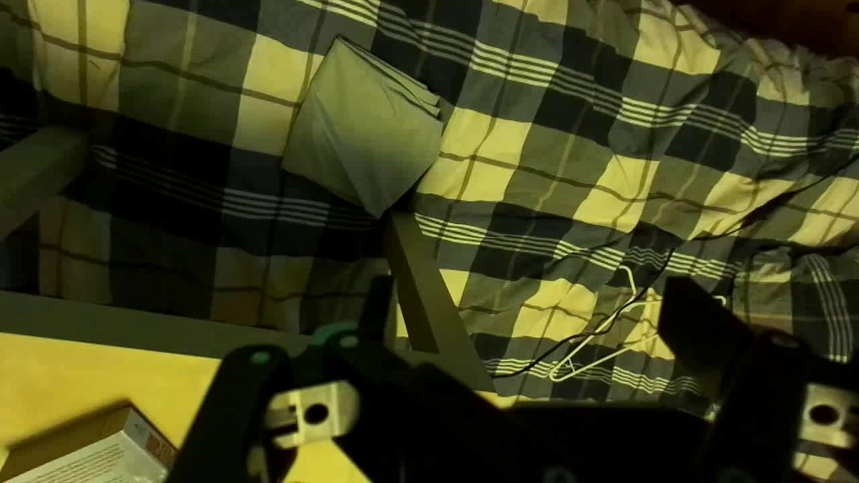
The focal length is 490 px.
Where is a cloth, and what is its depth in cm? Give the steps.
Location: (365, 136)
Edge pixels: (305, 99), (429, 165)
Apparent size = sqrt((429 - 305)^2 + (165 - 99)^2) = 140 px
Actual size: about 20.3 cm
Depth = focal length * actual size / apparent size = 490 * 20.3 / 140 = 71.0 cm
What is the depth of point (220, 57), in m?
0.639
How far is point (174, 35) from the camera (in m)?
0.620
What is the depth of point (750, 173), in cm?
91.0
